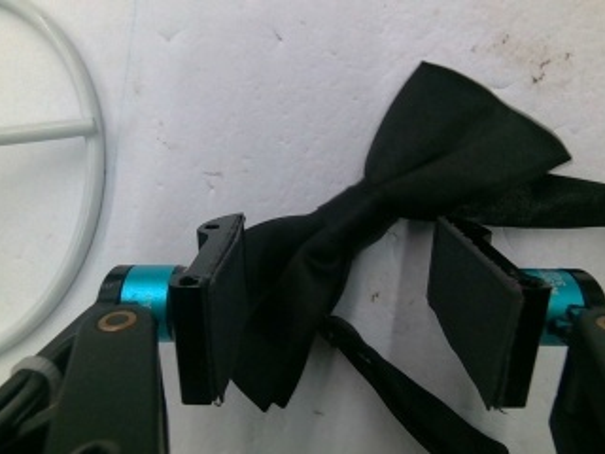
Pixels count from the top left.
Ranking point (571,48) and point (498,277) by depth, the farther comes out as point (571,48).
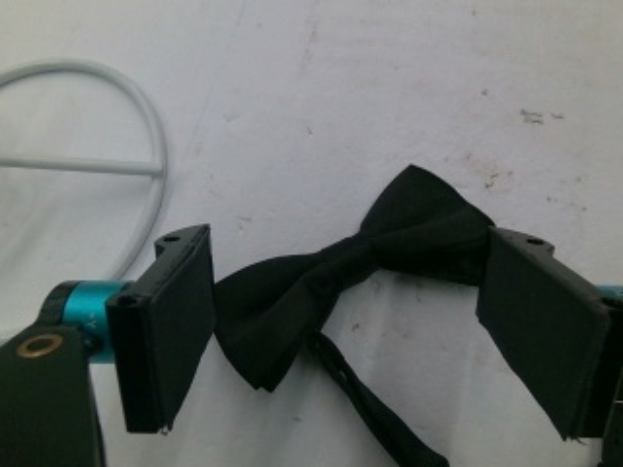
Ranking point (160,261) and point (10,90) by depth, the farther comes out as point (10,90).
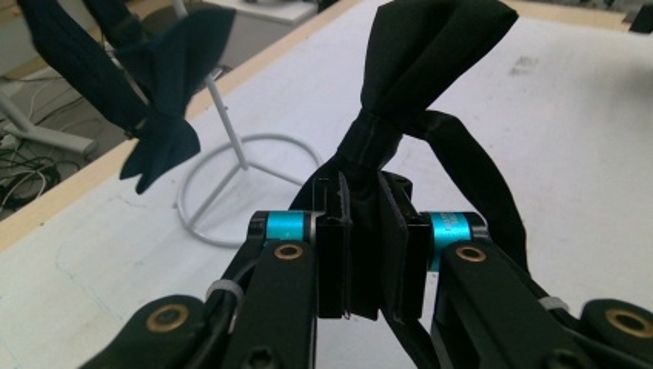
Ranking point (140,139) and point (307,116) by depth, the farther comes out as point (307,116).
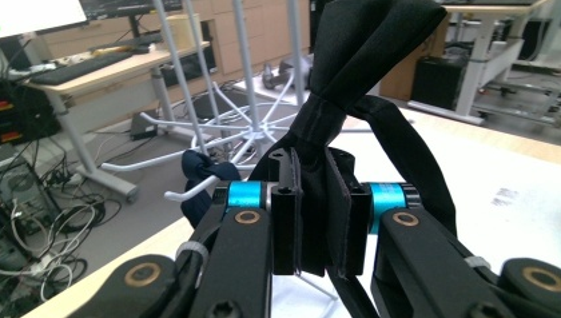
Ranking point (457,94) and point (155,207) by depth, the farther comes out as point (457,94).
